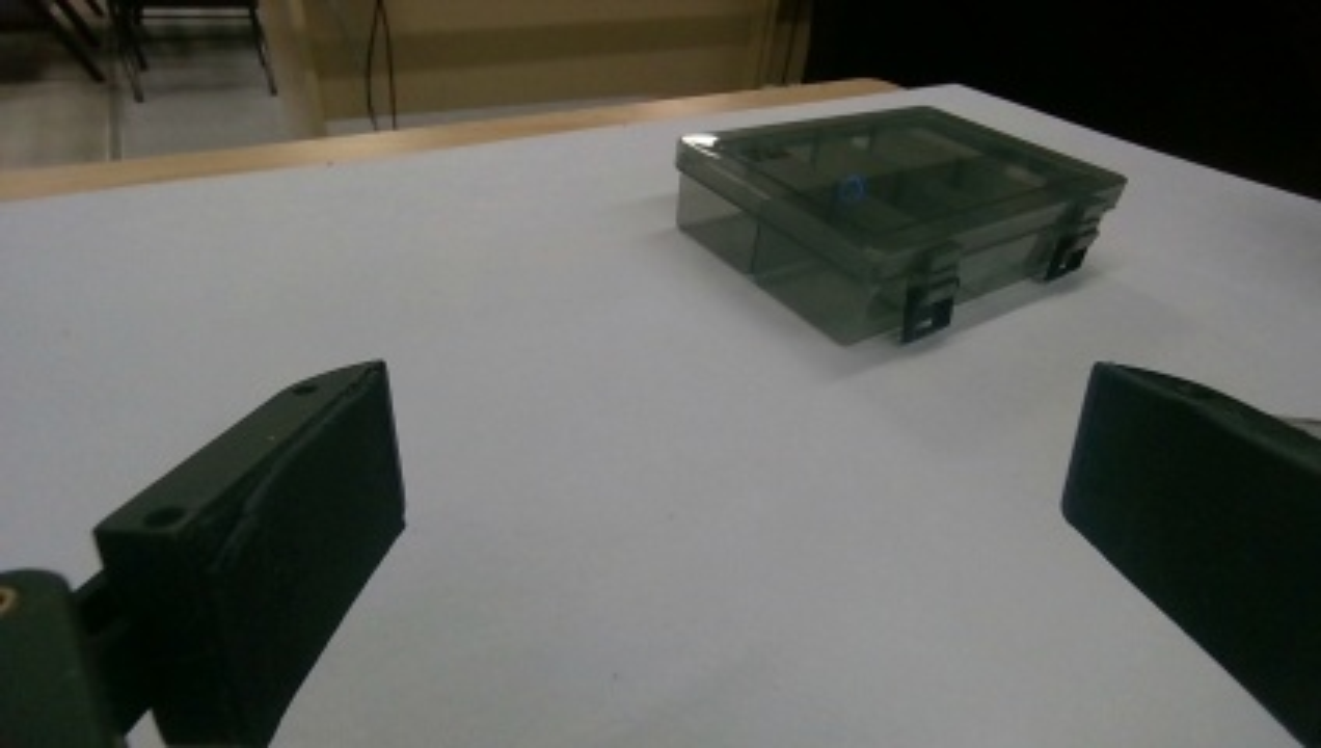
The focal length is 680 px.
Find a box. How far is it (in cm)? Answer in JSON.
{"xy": [892, 210], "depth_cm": 28.6}
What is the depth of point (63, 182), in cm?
37.7
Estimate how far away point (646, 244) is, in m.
0.339
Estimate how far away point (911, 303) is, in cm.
27.4
